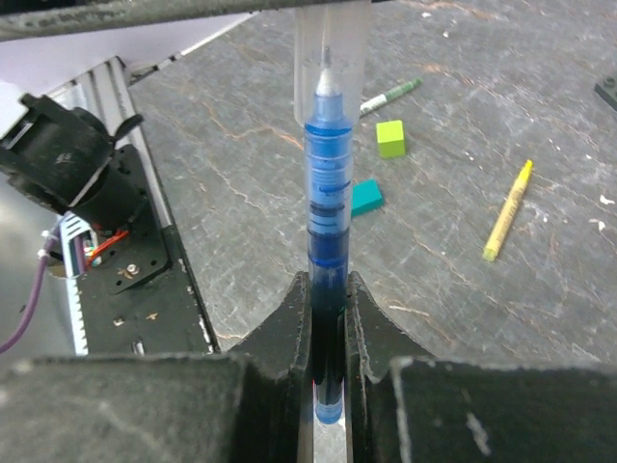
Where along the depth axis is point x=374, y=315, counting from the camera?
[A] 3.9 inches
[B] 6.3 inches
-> A
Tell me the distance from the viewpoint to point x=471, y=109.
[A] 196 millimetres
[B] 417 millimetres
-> B
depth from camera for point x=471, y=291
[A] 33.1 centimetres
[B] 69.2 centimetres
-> A
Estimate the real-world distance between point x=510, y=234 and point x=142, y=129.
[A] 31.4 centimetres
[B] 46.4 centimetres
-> B
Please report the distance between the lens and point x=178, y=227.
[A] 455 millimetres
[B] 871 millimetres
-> A
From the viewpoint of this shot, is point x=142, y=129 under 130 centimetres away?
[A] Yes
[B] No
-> A
